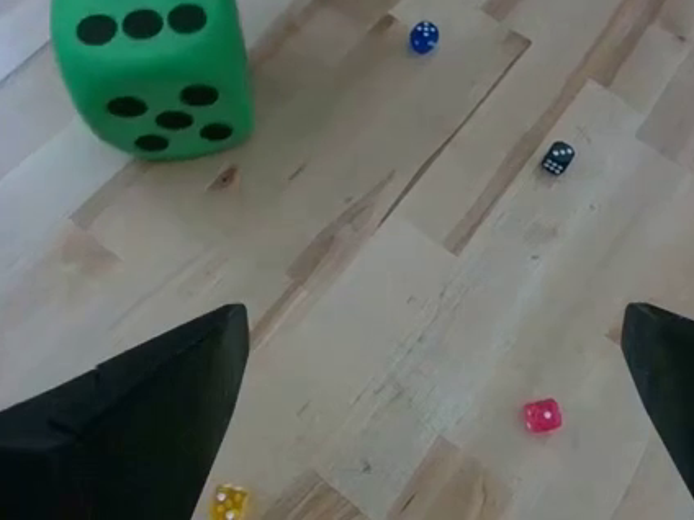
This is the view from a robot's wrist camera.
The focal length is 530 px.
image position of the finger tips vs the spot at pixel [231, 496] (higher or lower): higher
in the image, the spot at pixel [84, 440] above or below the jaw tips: below
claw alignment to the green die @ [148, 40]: 11 centimeters left / 6 centimeters up
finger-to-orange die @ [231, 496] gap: 18 centimeters
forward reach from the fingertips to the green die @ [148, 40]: 14 centimeters
